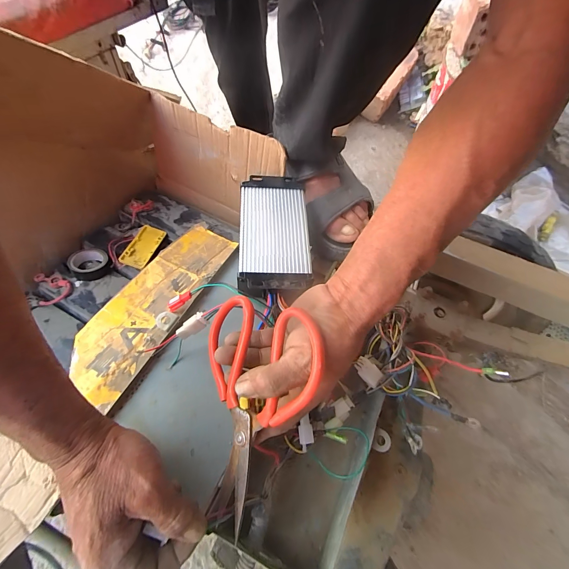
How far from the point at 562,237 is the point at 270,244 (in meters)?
1.049

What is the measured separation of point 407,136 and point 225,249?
96.1 cm

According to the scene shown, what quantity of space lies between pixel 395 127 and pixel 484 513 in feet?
3.970

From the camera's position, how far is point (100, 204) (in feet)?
1.658

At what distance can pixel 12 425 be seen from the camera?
19.9 cm

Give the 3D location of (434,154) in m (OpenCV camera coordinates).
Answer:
(0.120, -0.104, 0.247)

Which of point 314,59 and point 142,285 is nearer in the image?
point 314,59

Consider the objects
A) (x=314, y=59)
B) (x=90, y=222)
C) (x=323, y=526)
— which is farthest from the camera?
(x=90, y=222)

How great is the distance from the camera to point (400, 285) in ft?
0.816

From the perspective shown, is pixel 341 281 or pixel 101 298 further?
pixel 101 298

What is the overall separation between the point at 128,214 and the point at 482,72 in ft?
1.644

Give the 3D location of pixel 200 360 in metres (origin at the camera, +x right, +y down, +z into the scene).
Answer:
(-0.094, 0.085, 0.345)

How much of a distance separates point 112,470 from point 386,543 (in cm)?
42.8

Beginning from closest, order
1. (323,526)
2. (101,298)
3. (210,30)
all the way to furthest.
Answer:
(323,526), (101,298), (210,30)

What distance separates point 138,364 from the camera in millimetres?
343

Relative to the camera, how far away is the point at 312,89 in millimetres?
291

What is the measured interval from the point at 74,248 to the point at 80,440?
0.352m

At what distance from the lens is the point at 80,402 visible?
0.235 m

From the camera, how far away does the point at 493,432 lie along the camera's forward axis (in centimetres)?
85.2

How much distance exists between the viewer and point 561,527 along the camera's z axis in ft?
2.583

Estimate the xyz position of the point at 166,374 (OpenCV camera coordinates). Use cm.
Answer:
(-12.9, 9.7, 33.6)

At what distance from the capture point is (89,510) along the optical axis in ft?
0.682

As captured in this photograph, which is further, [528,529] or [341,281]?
[528,529]
